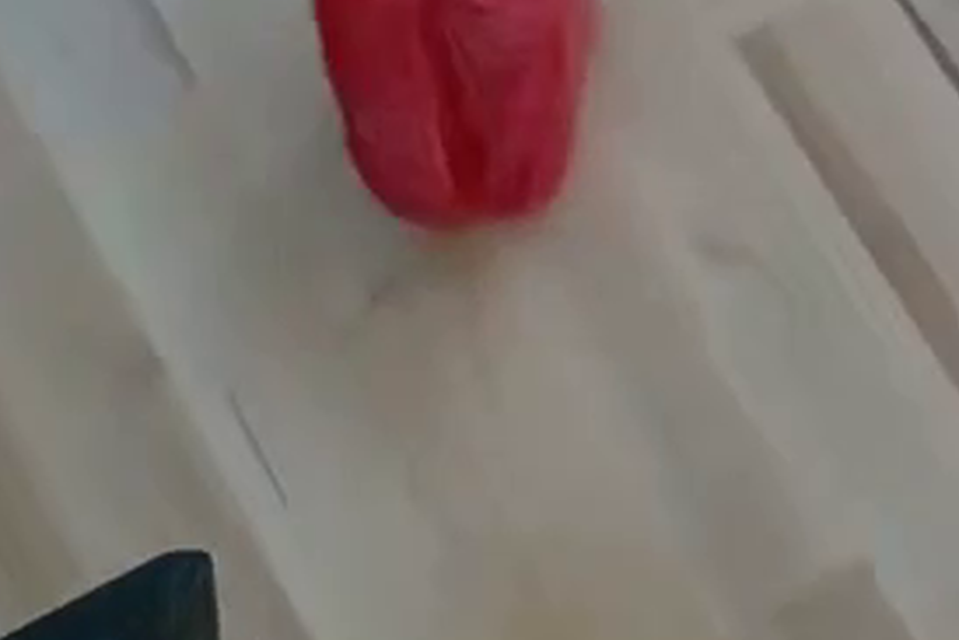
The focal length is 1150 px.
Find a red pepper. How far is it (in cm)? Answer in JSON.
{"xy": [449, 1], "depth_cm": 25.5}
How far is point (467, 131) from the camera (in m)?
0.265
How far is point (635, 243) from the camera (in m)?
0.306
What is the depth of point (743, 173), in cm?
30.6
